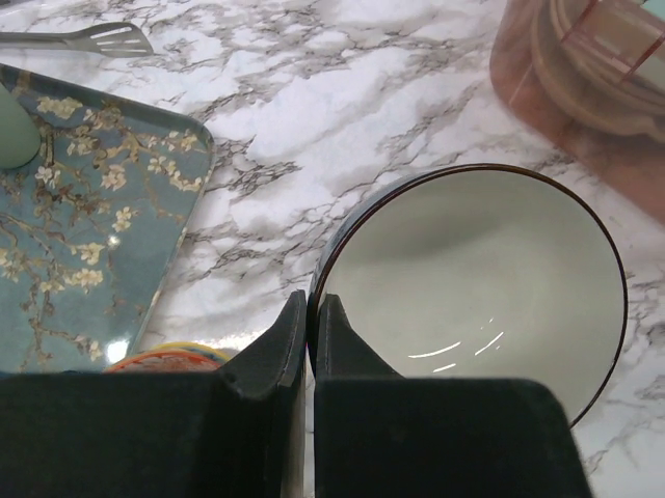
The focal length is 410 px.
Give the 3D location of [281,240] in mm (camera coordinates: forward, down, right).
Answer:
(364, -12, -48)

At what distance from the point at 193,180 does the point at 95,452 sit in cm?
37.6

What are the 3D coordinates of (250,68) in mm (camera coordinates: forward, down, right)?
(414, -189, -86)

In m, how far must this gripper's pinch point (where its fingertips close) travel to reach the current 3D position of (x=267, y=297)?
0.209

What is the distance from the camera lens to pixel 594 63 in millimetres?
241

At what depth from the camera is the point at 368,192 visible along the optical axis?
374 mm

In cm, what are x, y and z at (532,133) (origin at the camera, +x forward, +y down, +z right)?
(38.5, -11.5, 18.8)

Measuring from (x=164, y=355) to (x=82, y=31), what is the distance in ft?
1.111

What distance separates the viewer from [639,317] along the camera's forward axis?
0.337m

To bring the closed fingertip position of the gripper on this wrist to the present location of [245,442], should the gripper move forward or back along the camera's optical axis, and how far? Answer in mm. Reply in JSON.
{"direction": "back", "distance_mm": 98}

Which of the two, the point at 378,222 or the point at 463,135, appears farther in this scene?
the point at 463,135

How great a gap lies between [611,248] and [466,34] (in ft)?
1.186

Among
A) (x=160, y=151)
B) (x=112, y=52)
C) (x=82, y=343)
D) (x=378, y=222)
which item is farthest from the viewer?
(x=112, y=52)

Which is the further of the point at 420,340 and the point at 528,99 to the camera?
the point at 528,99

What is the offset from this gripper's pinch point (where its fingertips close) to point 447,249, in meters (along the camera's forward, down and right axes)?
(0.016, -0.021, 0.052)

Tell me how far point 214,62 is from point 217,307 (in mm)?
254

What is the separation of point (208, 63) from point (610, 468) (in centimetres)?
50.9

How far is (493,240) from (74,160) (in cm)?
39.3

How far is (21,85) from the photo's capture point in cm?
40.9

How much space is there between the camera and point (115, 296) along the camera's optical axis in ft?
1.148

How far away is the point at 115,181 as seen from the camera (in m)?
0.378

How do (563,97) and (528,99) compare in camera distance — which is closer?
(563,97)

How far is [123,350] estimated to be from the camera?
0.338 metres

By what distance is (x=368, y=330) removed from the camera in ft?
0.536

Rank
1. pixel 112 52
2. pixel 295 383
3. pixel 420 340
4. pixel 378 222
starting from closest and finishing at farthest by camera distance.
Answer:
pixel 295 383 < pixel 378 222 < pixel 420 340 < pixel 112 52

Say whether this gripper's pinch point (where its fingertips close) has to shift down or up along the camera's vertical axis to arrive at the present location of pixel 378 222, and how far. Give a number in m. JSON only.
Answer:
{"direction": "up", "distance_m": 0.030}

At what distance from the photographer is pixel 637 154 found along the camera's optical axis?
1.203ft
